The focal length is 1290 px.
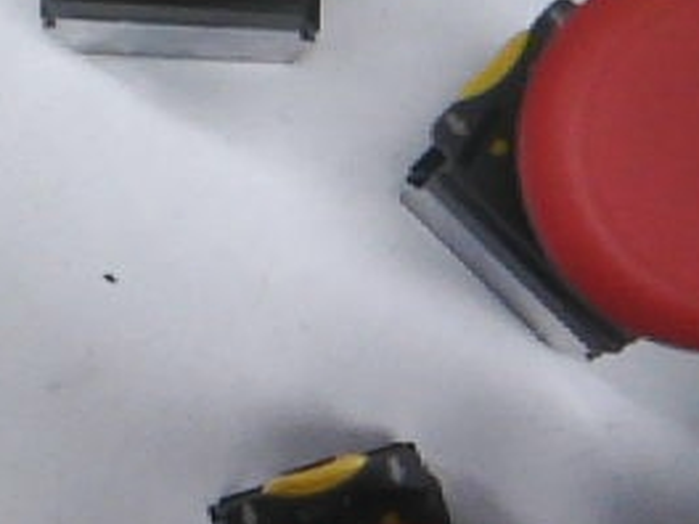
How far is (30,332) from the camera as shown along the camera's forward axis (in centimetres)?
19.1

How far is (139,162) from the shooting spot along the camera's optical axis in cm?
19.4

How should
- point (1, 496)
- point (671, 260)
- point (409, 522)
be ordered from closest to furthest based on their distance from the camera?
point (671, 260)
point (409, 522)
point (1, 496)

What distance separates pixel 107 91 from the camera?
0.635 ft

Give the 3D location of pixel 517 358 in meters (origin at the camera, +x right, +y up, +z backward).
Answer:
(0.026, -0.015, -0.198)

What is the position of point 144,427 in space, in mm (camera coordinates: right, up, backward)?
(-30, -25, -192)

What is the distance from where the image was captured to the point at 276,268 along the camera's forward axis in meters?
0.20

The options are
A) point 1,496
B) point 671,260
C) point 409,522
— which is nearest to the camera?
point 671,260

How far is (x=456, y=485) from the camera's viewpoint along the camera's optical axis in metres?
0.20

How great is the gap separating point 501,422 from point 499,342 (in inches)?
0.48

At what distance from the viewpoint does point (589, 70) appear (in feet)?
0.41

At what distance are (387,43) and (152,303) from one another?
5.3 cm

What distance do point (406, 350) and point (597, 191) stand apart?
7.8cm

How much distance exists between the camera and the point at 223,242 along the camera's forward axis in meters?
0.20

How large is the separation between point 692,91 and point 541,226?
20 millimetres

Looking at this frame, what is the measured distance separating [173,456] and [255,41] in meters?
0.06

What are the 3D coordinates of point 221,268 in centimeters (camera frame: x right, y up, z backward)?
(-1.9, -0.1, -19.4)

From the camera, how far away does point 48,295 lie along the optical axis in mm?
191

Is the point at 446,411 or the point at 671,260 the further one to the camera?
the point at 446,411

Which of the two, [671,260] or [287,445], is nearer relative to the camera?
[671,260]

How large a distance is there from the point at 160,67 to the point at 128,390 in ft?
0.16

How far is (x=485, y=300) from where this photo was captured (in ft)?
0.65

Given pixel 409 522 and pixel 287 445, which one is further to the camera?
pixel 287 445
